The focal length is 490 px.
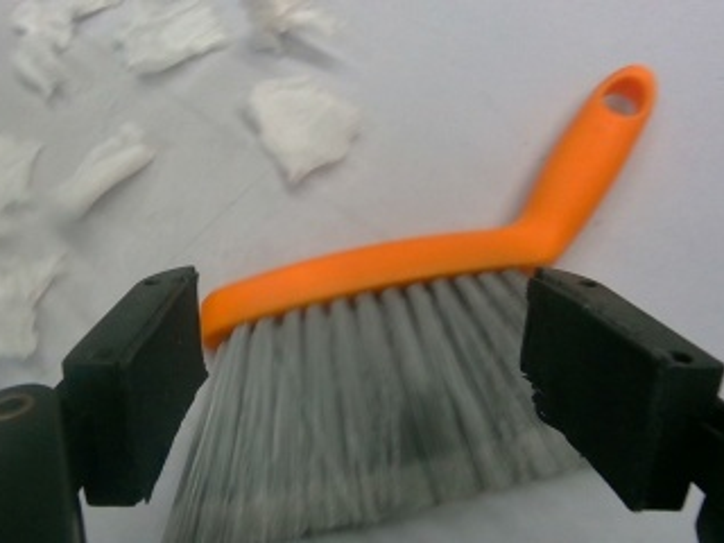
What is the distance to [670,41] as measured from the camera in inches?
9.46

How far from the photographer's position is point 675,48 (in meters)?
0.238

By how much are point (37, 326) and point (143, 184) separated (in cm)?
6.7

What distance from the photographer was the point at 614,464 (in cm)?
7.8

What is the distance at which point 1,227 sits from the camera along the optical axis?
0.166 meters

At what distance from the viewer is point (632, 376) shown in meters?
0.075

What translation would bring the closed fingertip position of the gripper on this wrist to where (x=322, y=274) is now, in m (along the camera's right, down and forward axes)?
(-0.011, -0.005, 0.043)

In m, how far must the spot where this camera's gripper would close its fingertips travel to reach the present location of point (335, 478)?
0.044

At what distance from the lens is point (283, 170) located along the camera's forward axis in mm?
195

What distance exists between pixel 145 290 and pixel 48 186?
138 millimetres

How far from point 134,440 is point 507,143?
0.184 m

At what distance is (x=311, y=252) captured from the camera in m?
0.179

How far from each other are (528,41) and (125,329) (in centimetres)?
23.1

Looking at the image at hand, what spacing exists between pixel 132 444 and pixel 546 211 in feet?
0.498

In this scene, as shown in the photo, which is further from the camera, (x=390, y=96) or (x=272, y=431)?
(x=390, y=96)

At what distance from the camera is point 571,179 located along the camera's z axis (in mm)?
181

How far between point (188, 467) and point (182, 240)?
8.5cm

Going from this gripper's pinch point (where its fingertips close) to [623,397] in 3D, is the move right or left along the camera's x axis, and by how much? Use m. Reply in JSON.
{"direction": "right", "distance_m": 0.040}

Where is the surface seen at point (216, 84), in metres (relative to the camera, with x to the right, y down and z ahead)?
(-0.066, -0.084, 0.216)

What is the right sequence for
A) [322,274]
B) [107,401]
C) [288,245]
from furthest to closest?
[288,245] > [322,274] > [107,401]

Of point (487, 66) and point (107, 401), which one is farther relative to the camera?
point (487, 66)

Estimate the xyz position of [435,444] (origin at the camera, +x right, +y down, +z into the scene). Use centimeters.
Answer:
(1.8, 4.4, 12.6)

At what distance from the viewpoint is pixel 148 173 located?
19.2 centimetres

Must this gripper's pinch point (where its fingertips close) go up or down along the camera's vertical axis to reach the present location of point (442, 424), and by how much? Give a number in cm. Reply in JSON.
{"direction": "down", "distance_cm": 3.3}

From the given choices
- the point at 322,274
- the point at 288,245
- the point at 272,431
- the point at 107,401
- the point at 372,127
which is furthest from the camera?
the point at 372,127

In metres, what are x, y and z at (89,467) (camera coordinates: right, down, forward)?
(-0.038, 0.027, 0.065)

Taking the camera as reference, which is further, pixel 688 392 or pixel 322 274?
pixel 322 274
